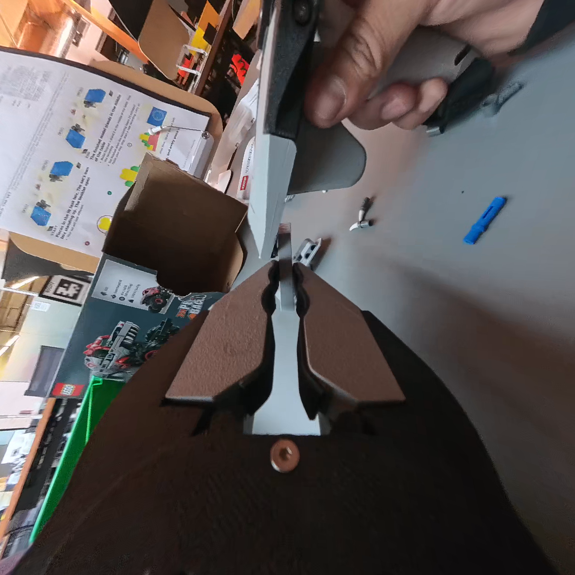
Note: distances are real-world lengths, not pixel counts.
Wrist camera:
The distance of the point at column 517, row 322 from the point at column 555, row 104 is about 10.7 cm.
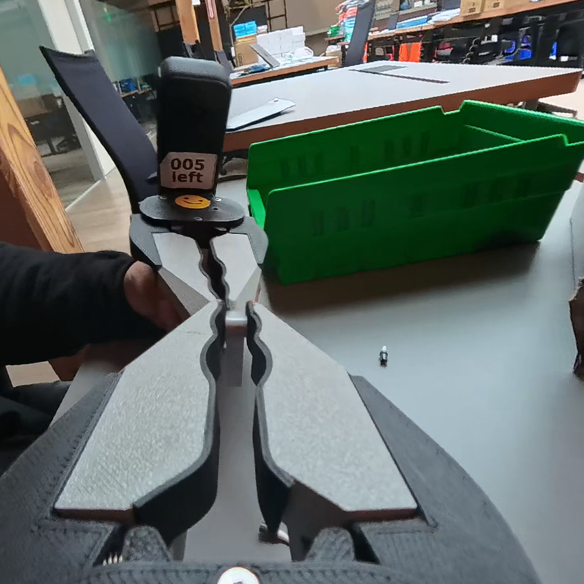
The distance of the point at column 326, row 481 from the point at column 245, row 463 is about 17.0 cm.
